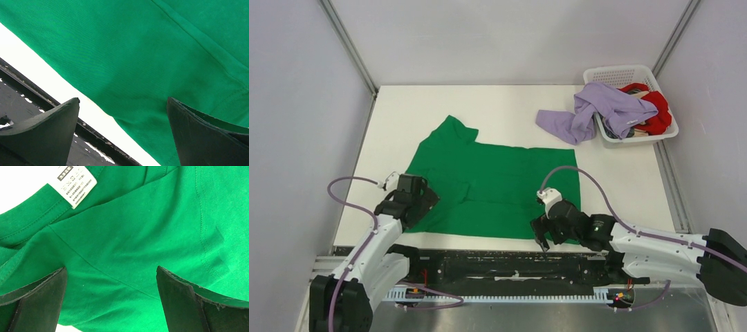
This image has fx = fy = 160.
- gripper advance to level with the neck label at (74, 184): 4.1 cm
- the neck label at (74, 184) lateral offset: left: 2.9 cm
